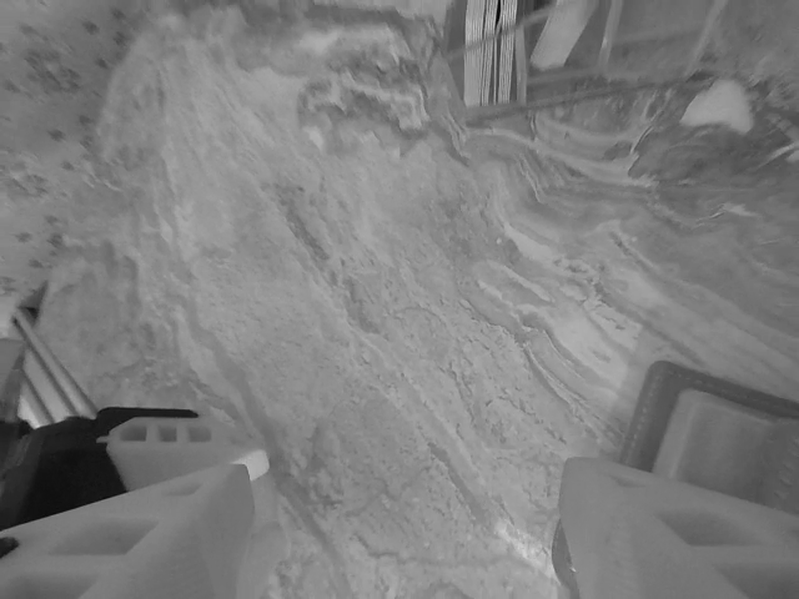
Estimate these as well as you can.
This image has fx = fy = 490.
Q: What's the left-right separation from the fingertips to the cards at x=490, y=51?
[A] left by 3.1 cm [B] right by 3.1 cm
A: [B] right by 3.1 cm
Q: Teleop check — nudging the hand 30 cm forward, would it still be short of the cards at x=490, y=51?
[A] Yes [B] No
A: [B] No
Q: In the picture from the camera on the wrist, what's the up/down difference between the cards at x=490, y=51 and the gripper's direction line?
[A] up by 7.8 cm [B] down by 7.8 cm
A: [A] up by 7.8 cm
